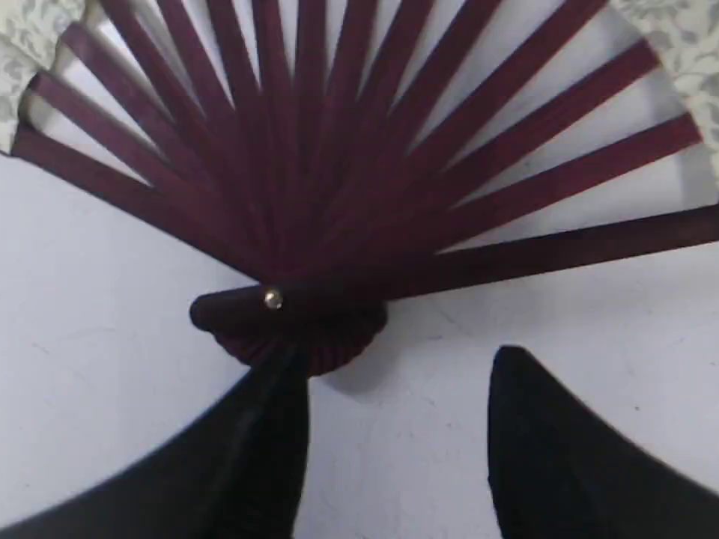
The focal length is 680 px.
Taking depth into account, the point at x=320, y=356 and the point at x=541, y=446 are 11 centimeters apart.
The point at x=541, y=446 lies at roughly 9 centimeters from the camera.
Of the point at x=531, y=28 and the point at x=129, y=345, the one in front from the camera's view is the point at x=531, y=28.
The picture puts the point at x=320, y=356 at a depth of 19 centimeters.
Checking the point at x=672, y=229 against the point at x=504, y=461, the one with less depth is the point at x=504, y=461.
